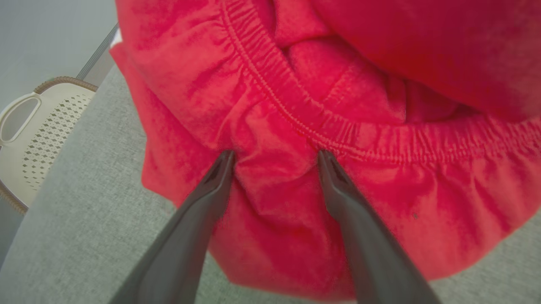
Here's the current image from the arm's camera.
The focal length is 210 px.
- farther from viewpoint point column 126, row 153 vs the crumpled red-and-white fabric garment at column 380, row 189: Point column 126, row 153
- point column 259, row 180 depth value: 93 mm
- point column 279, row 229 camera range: 93 mm
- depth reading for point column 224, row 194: 83 mm
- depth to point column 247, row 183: 94 mm
